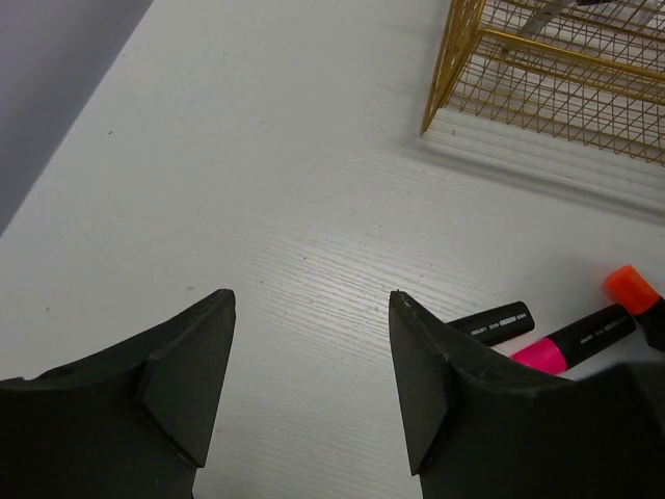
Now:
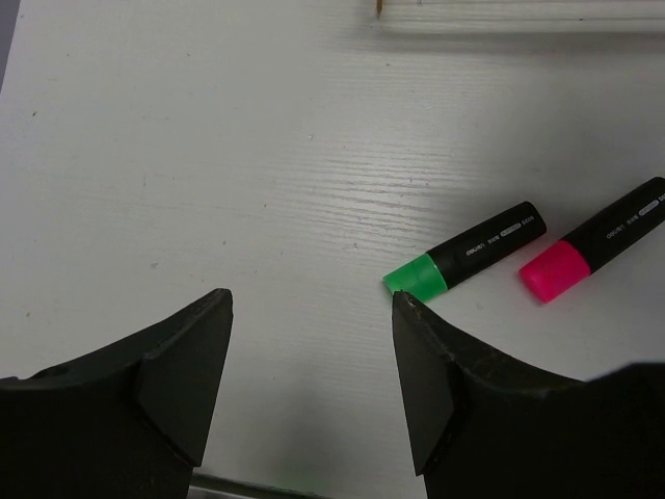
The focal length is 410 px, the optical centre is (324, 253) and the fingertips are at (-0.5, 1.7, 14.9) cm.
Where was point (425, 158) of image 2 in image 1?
[443, 251]
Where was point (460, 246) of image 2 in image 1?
[467, 327]
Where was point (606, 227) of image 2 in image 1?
[580, 334]
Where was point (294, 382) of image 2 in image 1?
[300, 422]
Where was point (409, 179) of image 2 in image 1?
[429, 264]
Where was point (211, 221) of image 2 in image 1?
[253, 261]
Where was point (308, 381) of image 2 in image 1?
[313, 423]
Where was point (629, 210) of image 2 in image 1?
[597, 324]
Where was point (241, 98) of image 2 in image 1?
[300, 166]
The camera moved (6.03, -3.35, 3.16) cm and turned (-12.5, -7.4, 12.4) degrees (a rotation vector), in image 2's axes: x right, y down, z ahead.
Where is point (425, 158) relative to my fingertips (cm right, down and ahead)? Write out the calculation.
In image 1: (443, 251)
Lens distortion: small
Without the rotation = (443, 251) rotated by (12.5, 7.4, -12.4) degrees = (494, 124)
Shift in x = 494 − 425 = 69 px
Pixels from centre = 494 − 324 = 170 px
Depth = (focal length × move right − pixels from centre × move ahead) / shift = (410 × 6.03 − 170 × 3.16) / 69 = (2472.3 − 537.2) / 69 = 1935.1 / 69 = 28.0 cm
Right of the camera = (x − centre x) × depth / focal length = (425 − 324) × 28.0 / 410 = 6.9 cm
Down from the camera = (y − centre y) × depth / focal length = (158 − 253) × 28.0 / 410 = -6.5 cm
Offset = (right, down, depth) − fingertips = (6.9, -6.5, 28.0) − (-0.5, 1.7, 14.9) = (7.4, -8.2, 13.1) cm
Is that point where the fingertips would close? no
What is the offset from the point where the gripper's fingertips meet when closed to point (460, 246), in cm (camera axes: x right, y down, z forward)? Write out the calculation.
In image 1: (467, 327)
Lens distortion: small
Without the rotation = (467, 327) rotated by (12.5, 7.4, -12.4) degrees = (532, 199)
Shift in x = 532 − 460 = 72 px
Pixels from centre = 532 − 324 = 208 px
Depth = (focal length × move right − pixels from centre × move ahead) / shift = (410 × 6.03 − 208 × 3.16) / 72 = (2472.3 − 657.28) / 72 = 1815.02 / 72 = 25.2 cm
Right of the camera = (x − centre x) × depth / focal length = (460 − 324) × 25.2 / 410 = 8.4 cm
Down from the camera = (y − centre y) × depth / focal length = (246 − 253) × 25.2 / 410 = -0.4 cm
Offset = (right, down, depth) − fingertips = (8.4, -0.4, 25.2) − (-0.5, 1.7, 14.9) = (8.9, -2.1, 10.3) cm
Is that point where the fingertips would close? no
